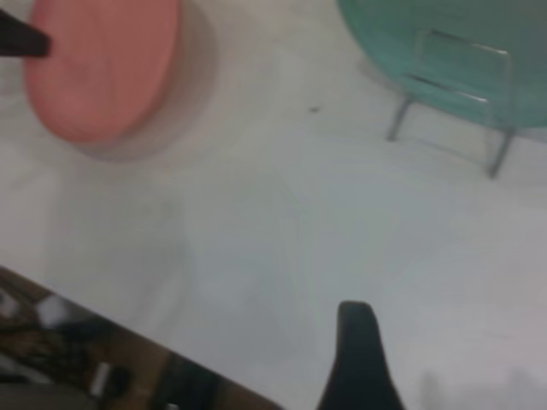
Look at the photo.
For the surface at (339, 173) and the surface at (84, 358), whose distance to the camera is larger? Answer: the surface at (84, 358)
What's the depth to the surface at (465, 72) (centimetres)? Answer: 40.5 centimeters
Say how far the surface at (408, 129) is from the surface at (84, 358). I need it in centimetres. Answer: 120.9 centimeters
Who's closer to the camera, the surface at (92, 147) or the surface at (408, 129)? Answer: the surface at (408, 129)
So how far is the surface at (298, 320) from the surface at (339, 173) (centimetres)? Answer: 12.9 centimeters
